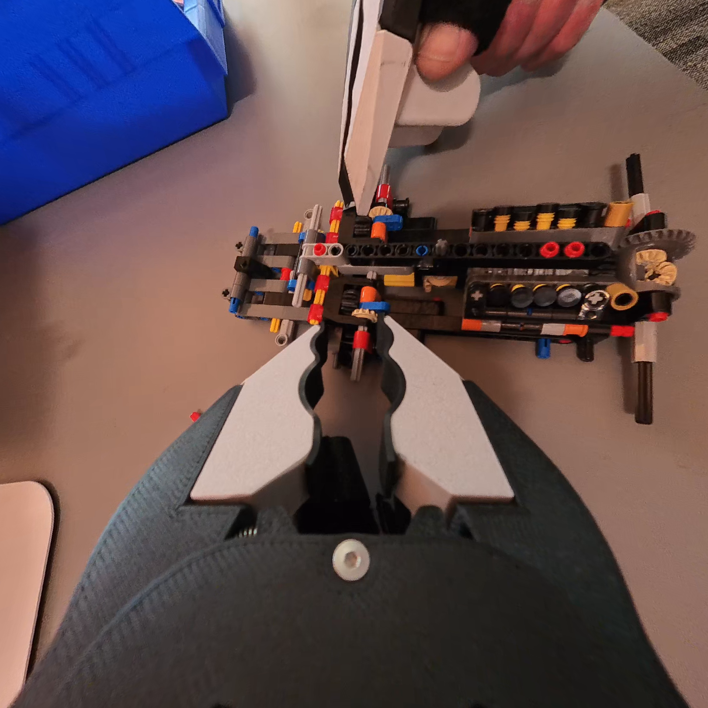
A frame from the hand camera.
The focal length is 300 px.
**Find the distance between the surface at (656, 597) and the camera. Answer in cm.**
~10.5 centimetres

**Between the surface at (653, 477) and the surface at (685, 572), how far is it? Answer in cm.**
~3.1 centimetres

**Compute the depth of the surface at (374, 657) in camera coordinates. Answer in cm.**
~4.0 centimetres

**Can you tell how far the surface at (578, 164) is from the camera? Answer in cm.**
~15.6 centimetres

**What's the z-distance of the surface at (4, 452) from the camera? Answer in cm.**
~20.8 centimetres

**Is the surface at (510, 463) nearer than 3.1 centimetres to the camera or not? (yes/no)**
no

